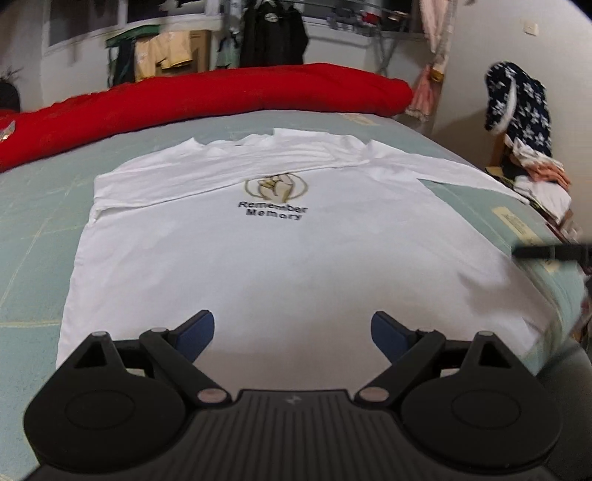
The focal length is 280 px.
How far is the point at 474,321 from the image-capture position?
203 millimetres

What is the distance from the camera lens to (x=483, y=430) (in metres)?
0.040

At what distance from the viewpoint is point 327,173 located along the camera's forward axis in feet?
1.248

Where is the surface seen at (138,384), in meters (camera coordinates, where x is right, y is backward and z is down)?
(-0.040, -0.058, 0.035)

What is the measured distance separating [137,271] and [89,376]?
177 mm

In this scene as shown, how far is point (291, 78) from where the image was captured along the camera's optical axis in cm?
70.6

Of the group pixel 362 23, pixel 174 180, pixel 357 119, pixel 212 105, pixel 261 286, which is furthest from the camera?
pixel 362 23

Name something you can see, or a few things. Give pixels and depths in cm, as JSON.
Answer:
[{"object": "white T-shirt", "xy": [273, 236], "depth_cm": 26.5}]

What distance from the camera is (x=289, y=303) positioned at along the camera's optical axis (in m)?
0.208

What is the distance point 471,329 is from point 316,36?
278.1 cm

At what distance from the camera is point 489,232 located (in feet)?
1.069

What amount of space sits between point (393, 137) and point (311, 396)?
0.710 m

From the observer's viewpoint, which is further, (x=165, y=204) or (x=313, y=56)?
(x=313, y=56)

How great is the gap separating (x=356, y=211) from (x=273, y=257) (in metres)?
0.124

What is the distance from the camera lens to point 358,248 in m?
0.264

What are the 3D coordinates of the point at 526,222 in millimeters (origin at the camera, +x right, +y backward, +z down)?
(436, -377, -52)

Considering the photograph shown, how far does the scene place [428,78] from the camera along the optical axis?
63.25 inches

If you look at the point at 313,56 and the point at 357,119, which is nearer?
the point at 357,119
